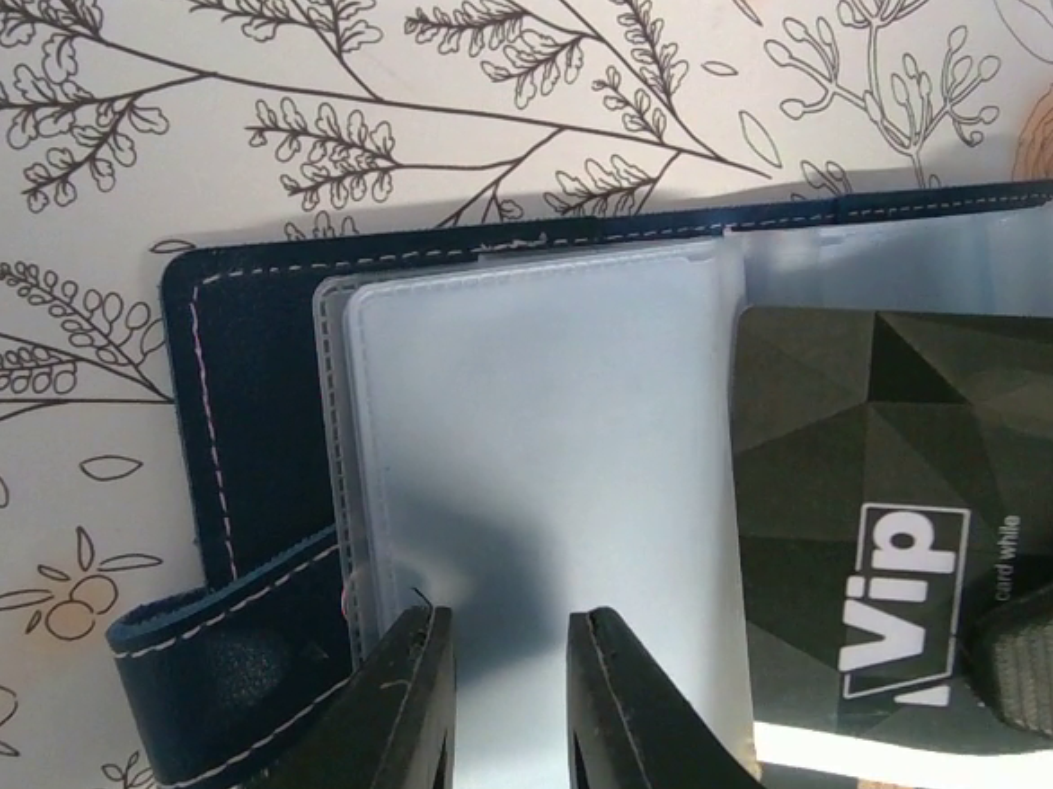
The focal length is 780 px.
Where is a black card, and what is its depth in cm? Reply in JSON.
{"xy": [926, 423], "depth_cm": 10.8}
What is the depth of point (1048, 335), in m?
0.104
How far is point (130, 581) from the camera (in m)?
0.095
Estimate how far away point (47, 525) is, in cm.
9.1
